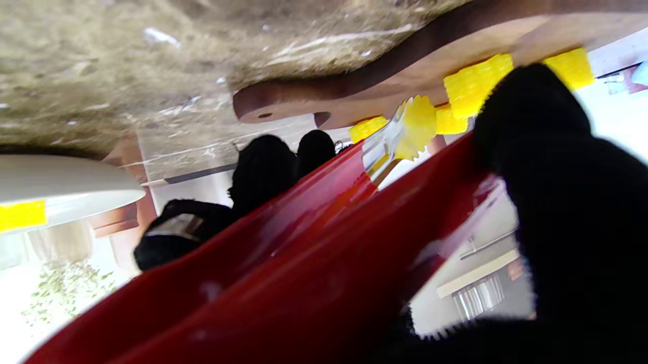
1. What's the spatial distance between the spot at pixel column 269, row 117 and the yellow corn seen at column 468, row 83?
14.1 centimetres.
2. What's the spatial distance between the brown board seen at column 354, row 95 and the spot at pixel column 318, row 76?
3.1 centimetres.
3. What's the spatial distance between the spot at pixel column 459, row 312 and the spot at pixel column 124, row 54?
83.6 centimetres.
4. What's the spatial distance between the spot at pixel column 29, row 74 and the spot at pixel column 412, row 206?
14.2 centimetres.
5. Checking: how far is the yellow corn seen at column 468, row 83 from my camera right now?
19.3 centimetres.
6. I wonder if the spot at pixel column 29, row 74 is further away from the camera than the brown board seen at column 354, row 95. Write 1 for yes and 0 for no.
0
